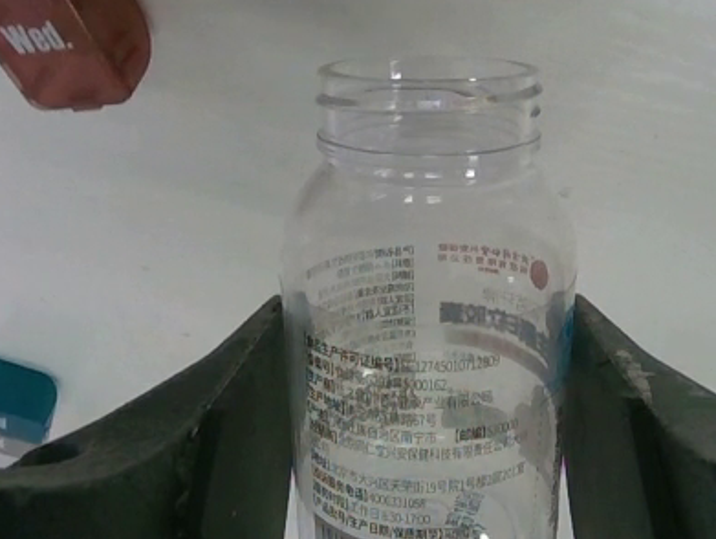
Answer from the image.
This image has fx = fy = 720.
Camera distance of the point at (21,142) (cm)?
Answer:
22.6
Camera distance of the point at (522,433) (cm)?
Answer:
11.2
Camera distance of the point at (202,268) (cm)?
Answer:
26.3
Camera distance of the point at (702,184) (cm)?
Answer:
18.3
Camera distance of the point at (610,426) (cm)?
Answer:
8.5
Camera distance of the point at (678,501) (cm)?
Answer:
6.3
